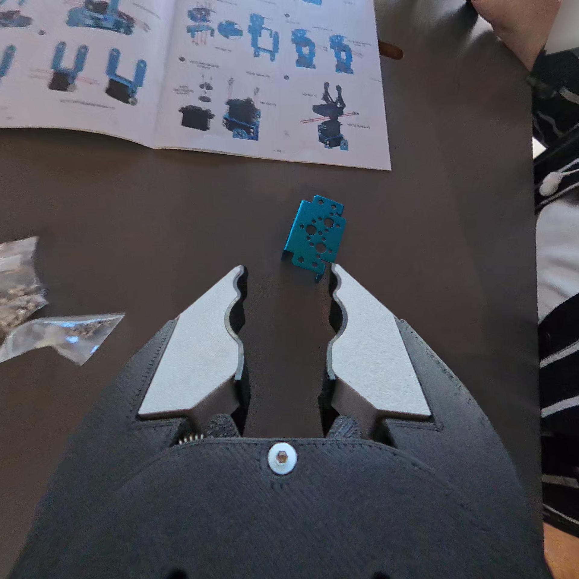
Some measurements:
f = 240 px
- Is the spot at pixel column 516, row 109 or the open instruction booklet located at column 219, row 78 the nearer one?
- the open instruction booklet located at column 219, row 78
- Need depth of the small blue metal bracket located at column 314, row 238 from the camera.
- 0.173m
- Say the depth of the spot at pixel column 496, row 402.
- 0.187m
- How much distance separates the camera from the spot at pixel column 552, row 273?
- 0.207m
